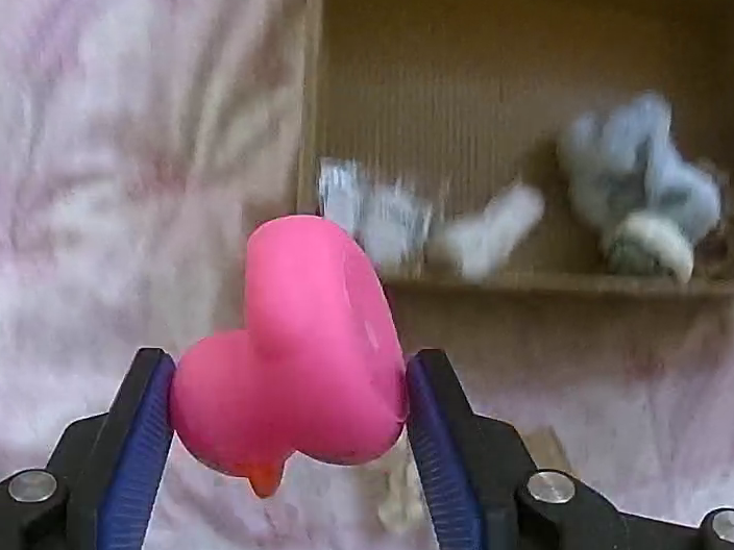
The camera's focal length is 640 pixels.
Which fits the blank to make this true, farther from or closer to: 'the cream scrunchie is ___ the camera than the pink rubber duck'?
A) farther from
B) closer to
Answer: A
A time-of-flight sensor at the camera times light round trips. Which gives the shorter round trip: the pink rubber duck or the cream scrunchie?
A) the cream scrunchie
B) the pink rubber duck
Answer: B
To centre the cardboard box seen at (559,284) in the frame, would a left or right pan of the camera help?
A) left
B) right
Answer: B
